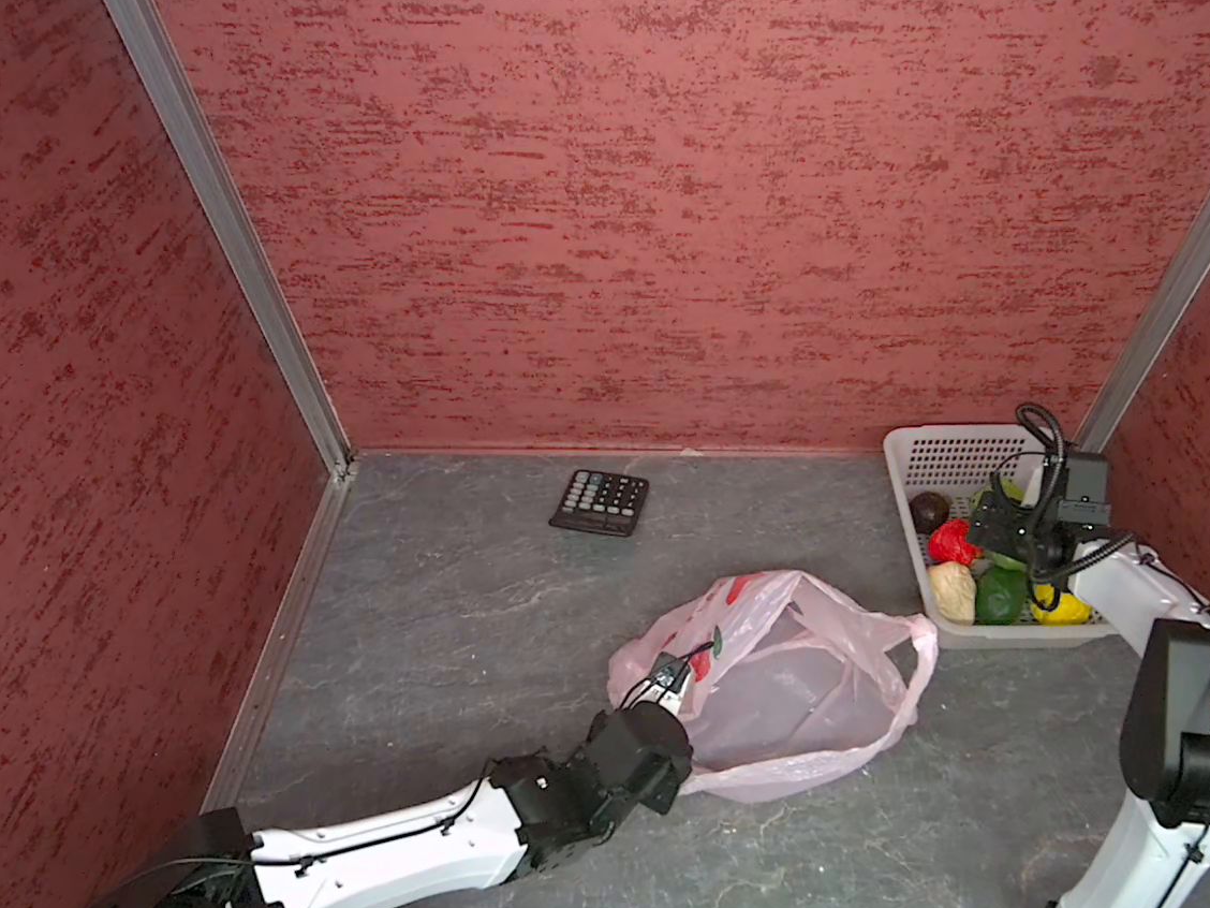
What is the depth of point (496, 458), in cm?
123.5
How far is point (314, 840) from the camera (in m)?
0.476
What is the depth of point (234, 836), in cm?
45.2
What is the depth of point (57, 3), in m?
0.707
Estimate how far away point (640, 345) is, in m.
1.108
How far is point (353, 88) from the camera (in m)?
0.849
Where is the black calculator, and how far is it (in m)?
(605, 501), 1.153 m
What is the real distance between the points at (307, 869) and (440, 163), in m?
0.778
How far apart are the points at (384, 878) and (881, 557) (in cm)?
82.2
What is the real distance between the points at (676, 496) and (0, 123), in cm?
83.9
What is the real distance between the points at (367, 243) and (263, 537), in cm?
42.0
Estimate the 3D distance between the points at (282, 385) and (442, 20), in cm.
56.0
